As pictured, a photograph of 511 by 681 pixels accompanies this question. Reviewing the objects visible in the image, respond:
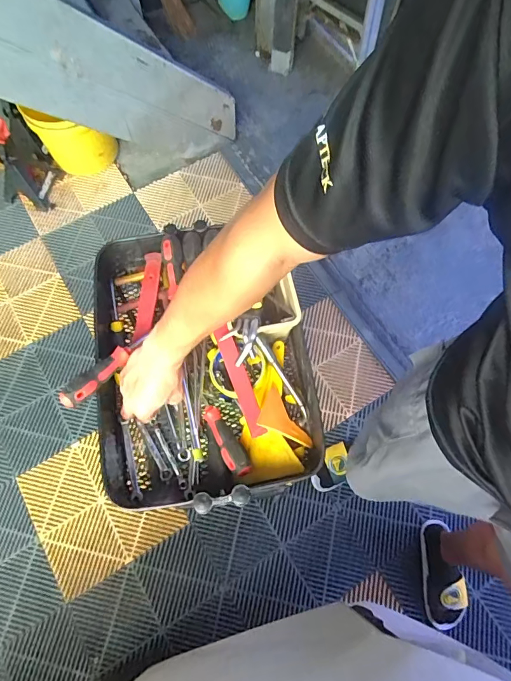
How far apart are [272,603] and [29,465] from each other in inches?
31.93

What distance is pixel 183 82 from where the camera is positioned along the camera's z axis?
1.326 meters

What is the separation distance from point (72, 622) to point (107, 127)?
1.446m

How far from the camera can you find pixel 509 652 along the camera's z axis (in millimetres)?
1095

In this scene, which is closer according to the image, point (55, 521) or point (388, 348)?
point (55, 521)

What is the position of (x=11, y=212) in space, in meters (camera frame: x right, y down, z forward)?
(-0.906, -0.476, 1.541)

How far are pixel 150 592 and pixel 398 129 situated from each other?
4.146 ft

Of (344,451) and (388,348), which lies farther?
(388,348)

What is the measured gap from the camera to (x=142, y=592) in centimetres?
113.2

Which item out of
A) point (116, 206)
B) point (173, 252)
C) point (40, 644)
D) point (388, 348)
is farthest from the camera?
point (116, 206)

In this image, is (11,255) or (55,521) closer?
(55,521)

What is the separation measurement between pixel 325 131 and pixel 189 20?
204.6 centimetres

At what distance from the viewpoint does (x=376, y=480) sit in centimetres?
67.6

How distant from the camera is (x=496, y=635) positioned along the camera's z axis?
1.108 metres

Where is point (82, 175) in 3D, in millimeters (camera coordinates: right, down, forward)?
(-672, -642, 1613)

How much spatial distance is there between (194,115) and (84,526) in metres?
1.370

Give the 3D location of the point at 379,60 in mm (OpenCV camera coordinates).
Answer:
(66, -149, 221)

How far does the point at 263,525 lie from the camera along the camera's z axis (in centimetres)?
120.8

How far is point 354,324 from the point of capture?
1.420 metres

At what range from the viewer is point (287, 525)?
47.72 inches

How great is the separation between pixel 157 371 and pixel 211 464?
17.3 centimetres

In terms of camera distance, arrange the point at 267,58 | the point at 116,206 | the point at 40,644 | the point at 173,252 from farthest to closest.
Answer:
the point at 267,58 → the point at 116,206 → the point at 40,644 → the point at 173,252

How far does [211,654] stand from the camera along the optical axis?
30.14 inches
